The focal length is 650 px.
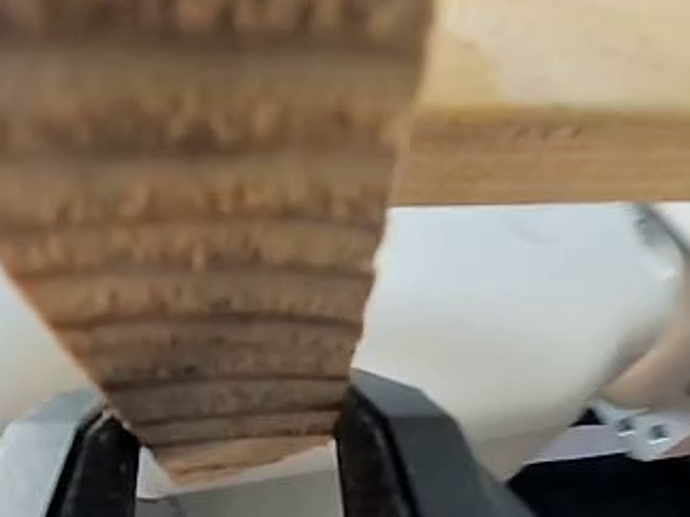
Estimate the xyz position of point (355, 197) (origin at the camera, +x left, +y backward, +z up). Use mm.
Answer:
(-1, -60, 5)

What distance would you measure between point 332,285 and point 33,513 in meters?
0.04

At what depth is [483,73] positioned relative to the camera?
0.09 metres

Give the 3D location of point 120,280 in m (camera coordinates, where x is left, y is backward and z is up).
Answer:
(0.021, -0.059, -0.002)

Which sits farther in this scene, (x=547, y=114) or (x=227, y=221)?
(x=547, y=114)

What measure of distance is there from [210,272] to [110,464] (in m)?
0.03

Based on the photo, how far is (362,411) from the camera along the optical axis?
0.263 feet

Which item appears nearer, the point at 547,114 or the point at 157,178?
the point at 157,178

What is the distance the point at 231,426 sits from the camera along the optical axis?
0.08 meters

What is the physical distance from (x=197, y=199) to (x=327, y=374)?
0.104ft

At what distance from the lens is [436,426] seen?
76mm

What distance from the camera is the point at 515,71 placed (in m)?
0.09

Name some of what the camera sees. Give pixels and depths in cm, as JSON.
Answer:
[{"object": "crossbar", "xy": [656, 71], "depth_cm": 9.9}]

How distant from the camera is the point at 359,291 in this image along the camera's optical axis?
0.07 meters

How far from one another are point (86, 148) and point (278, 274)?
2.2 cm

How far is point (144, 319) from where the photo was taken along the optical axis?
63 mm

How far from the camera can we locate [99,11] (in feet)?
0.14
